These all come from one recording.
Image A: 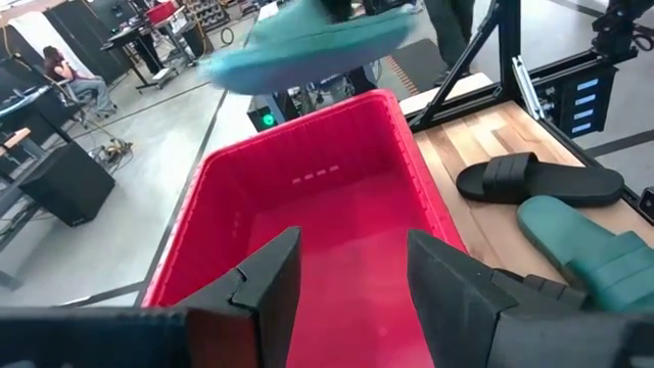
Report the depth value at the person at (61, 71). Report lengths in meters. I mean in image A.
4.56m
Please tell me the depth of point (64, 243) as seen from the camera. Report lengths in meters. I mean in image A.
2.60m
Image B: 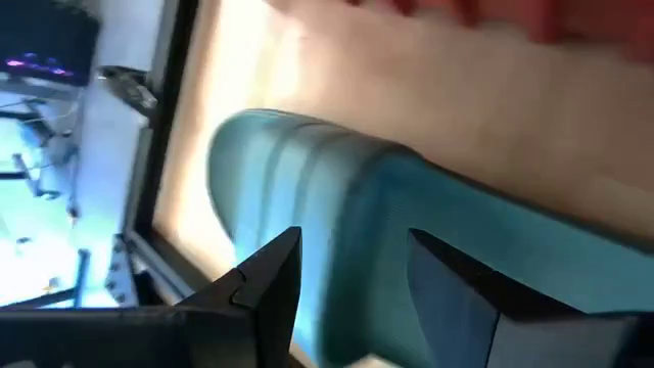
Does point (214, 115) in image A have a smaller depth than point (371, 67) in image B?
no
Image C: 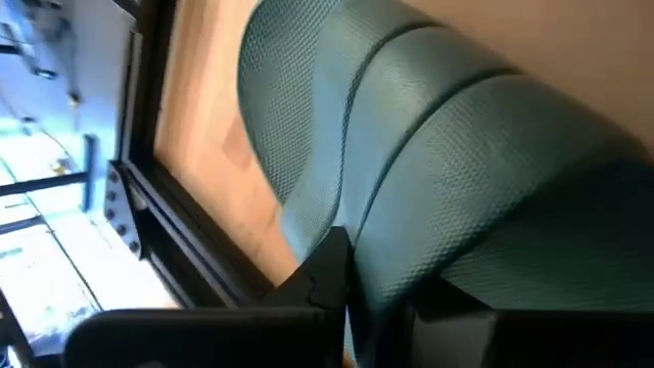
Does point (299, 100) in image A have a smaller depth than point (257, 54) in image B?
no
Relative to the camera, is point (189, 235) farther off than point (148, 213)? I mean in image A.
no
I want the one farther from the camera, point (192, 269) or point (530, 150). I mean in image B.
point (192, 269)
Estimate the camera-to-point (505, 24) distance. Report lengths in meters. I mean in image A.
0.74m
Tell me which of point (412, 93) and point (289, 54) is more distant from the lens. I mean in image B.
point (289, 54)
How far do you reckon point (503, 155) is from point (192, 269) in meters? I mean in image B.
0.24m
